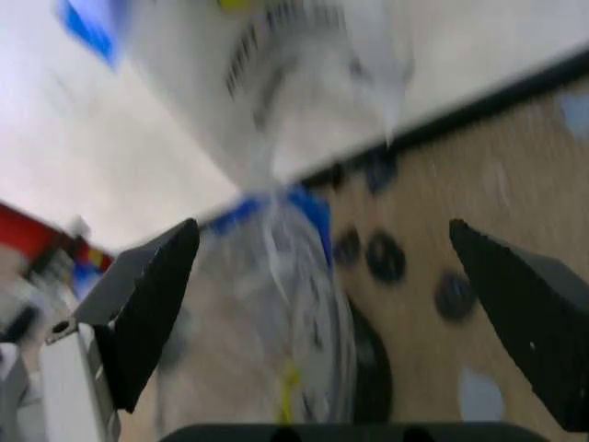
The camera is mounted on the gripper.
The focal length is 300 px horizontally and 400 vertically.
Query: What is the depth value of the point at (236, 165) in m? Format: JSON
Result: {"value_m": 0.42}
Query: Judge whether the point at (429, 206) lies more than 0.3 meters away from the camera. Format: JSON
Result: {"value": true}
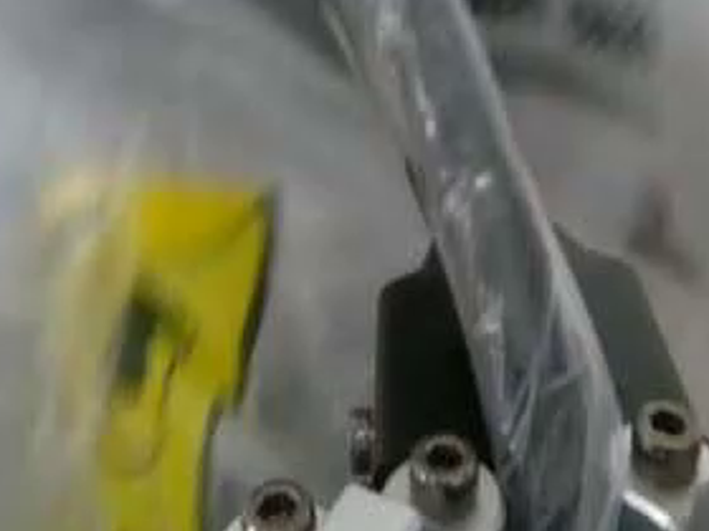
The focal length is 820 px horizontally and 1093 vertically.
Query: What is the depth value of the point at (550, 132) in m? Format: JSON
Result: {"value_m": 0.36}
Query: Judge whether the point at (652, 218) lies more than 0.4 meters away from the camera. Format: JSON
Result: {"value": false}
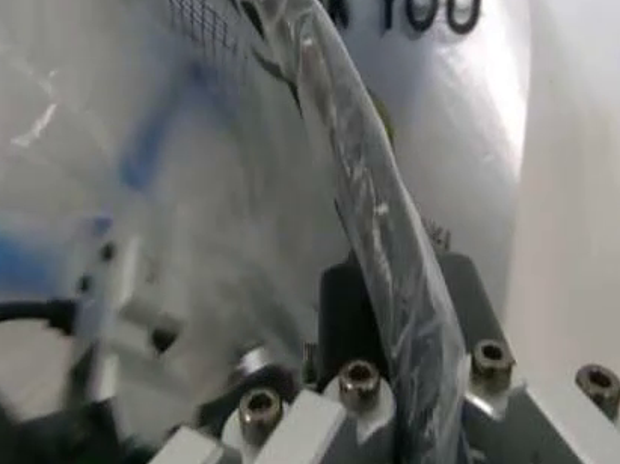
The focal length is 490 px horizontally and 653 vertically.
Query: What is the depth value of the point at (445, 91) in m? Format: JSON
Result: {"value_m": 0.36}
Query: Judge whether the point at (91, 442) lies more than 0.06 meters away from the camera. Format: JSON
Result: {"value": true}
